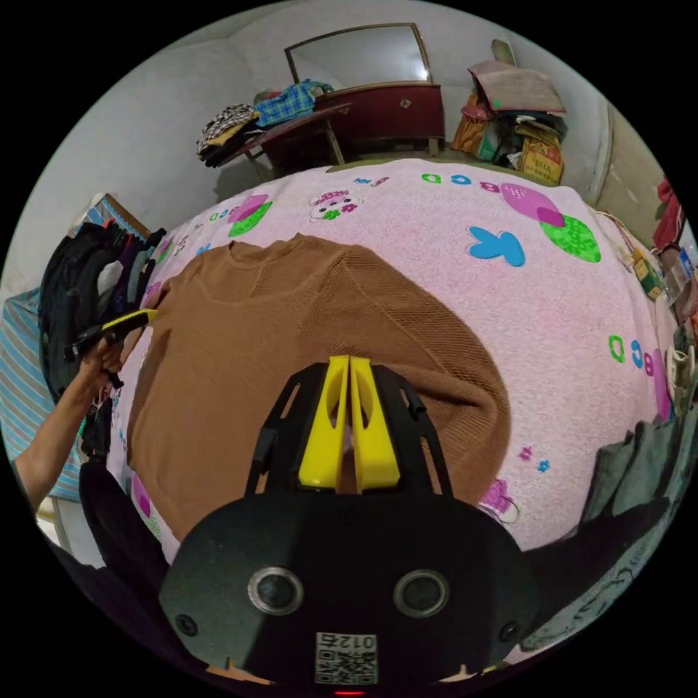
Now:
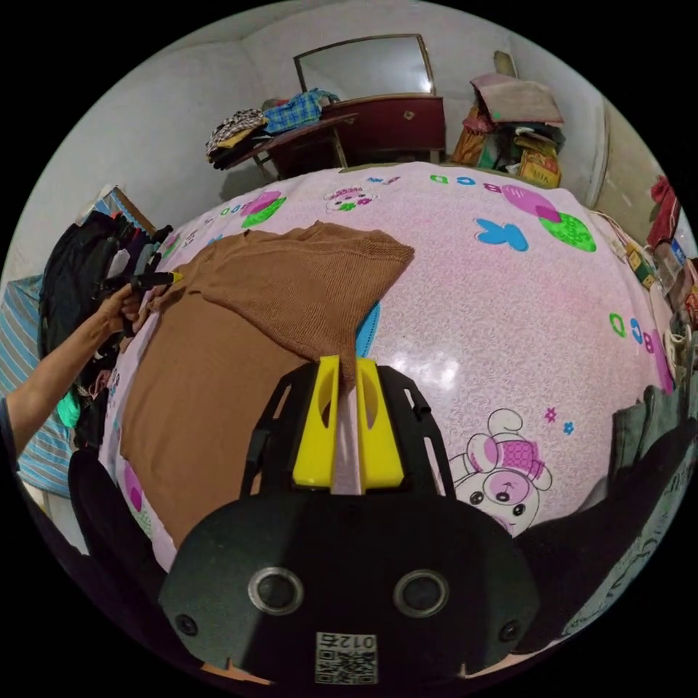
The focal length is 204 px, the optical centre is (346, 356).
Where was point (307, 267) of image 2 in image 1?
[287, 289]
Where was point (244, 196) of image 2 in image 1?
[233, 199]
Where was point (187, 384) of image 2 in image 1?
[182, 405]
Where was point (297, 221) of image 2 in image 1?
[281, 231]
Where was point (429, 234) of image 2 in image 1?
[415, 248]
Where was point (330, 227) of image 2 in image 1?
[311, 240]
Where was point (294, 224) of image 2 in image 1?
[277, 235]
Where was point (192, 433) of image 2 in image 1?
[190, 452]
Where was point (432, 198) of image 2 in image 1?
[422, 203]
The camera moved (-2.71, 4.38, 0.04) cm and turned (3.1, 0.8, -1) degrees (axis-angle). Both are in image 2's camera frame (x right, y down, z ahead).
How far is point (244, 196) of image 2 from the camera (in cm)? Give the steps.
In image 1: (233, 199)
Lens distortion: too large to triangulate
Estimated depth ≈ 51.1 cm
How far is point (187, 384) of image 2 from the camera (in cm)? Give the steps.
In image 1: (182, 405)
Lens distortion: too large to triangulate
Estimated depth ≈ 24.0 cm
